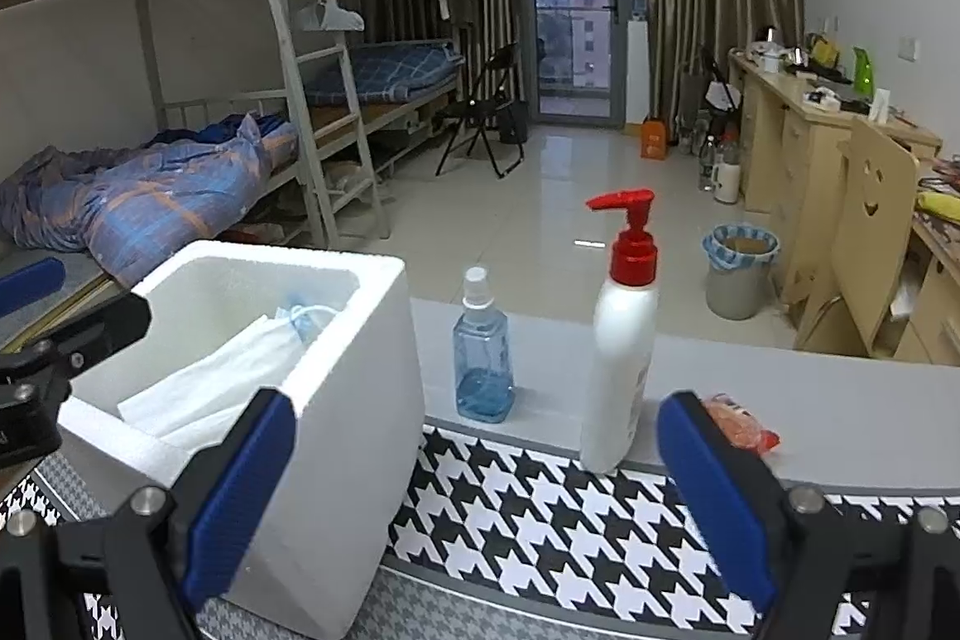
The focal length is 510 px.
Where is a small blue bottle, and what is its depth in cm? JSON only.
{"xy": [485, 348], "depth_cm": 35.5}
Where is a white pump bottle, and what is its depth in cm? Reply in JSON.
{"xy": [620, 348], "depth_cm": 27.6}
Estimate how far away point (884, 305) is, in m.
0.767
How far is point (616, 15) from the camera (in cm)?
333.9
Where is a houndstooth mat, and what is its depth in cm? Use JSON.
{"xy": [558, 522], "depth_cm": 29.9}
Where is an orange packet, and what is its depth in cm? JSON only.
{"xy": [744, 426], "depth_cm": 31.8}
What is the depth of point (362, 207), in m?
2.651
